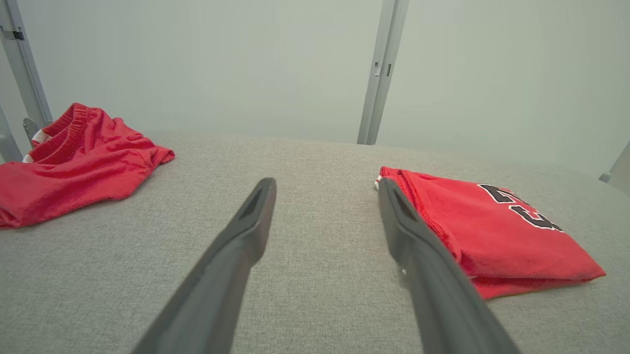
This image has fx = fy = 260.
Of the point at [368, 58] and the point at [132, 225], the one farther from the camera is the point at [368, 58].
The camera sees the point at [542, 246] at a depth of 0.25 m.
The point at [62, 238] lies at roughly 0.25 m from the camera.
